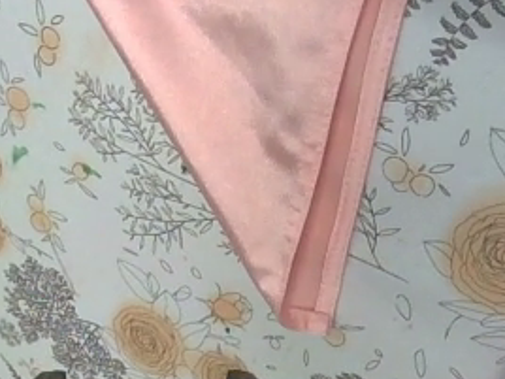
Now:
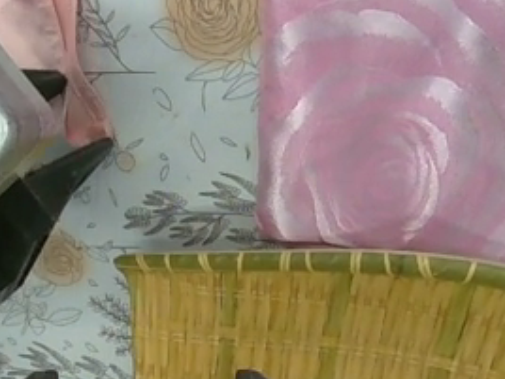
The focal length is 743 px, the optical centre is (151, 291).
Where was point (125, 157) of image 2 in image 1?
[336, 333]
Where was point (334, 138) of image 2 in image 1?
out of view
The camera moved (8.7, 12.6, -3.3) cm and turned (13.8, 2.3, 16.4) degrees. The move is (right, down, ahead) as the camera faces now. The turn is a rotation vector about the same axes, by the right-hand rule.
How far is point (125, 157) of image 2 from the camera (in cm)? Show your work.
Match in image 1: (336, 333)
Lens distortion: small
With the camera's turn undone = (336, 333) rotated by (-13.8, -2.3, -16.4) degrees = (341, 462)
Shift in y = 462 - 157 = 305 px
Pixels from centre = 462 - 291 = 171 px
Depth = (focal length × move down - pixels from centre × move ahead) / shift = (743 × 12.6 - 171 × (-3.3)) / 305 = (9361.8 - (-564.3)) / 305 = 9926.1 / 305 = 32.5 cm
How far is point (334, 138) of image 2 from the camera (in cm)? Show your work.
Match in image 1: out of view, so can't triangulate
Estimated depth ≈ 26.7 cm
